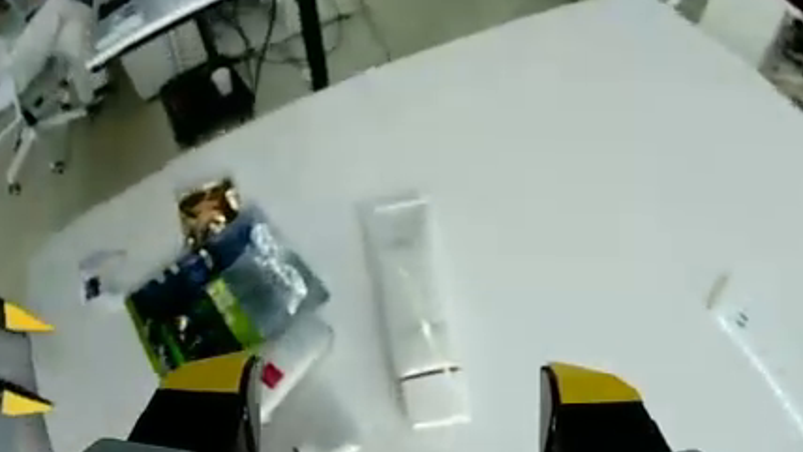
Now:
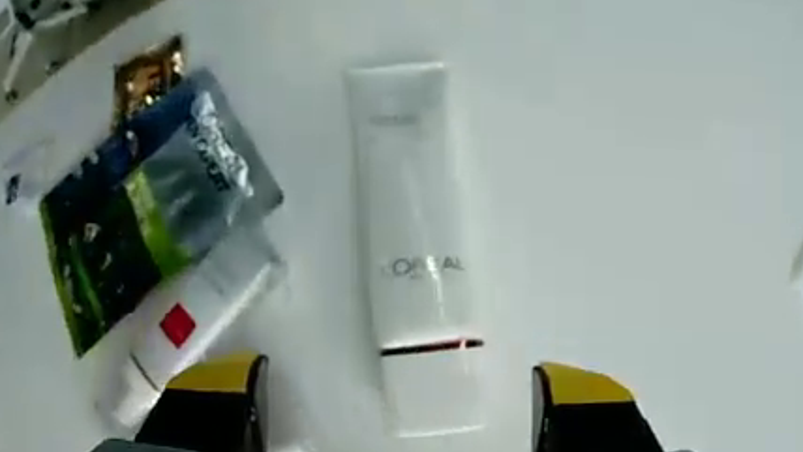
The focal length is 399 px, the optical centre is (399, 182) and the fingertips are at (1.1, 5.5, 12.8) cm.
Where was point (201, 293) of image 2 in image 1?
[285, 356]
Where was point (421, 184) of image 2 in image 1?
[416, 281]
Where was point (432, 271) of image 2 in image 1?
[427, 331]
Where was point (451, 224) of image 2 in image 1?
[436, 302]
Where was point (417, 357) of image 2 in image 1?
[422, 379]
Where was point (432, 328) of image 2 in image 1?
[429, 362]
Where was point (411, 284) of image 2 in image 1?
[415, 339]
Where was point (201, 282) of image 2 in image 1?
[284, 350]
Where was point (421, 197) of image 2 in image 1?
[417, 289]
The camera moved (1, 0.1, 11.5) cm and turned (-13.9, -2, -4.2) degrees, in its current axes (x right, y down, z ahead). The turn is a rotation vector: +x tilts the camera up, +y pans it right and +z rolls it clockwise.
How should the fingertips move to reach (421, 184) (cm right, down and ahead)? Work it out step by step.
Same point in image 1: (416, 281)
Lens distortion: small
Corrected for the turn = (416, 281) rotated by (13.9, 2, 4.2) degrees = (426, 184)
Shift in x = 426 - 421 = 5 px, too small to triangulate
Depth by eye ≈ 17.7 cm
Right of the camera = (x - centre x) × depth / focal length = (421 - 399) × 17.7 / 399 = 1.0 cm
Down from the camera = (y - centre y) × depth / focal length = (184 - 182) × 17.7 / 399 = 0.1 cm
From the fingertips = (right, down, depth) - fingertips = (1.0, 0.1, 17.7) - (1.1, 5.5, 12.8) = (-0.1, -5.4, 4.9) cm
Between the fingers? no
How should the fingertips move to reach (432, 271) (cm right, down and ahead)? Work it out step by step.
Same point in image 1: (427, 331)
Lens distortion: too large to triangulate
Depth by eye ≈ 15.4 cm
Right of the camera = (x - centre x) × depth / focal length = (432 - 399) × 15.4 / 399 = 1.3 cm
Down from the camera = (y - centre y) × depth / focal length = (271 - 182) × 15.4 / 399 = 3.4 cm
From the fingertips = (right, down, depth) - fingertips = (1.3, 3.4, 15.4) - (1.1, 5.5, 12.8) = (0.2, -2.1, 2.6) cm
Between the fingers? no
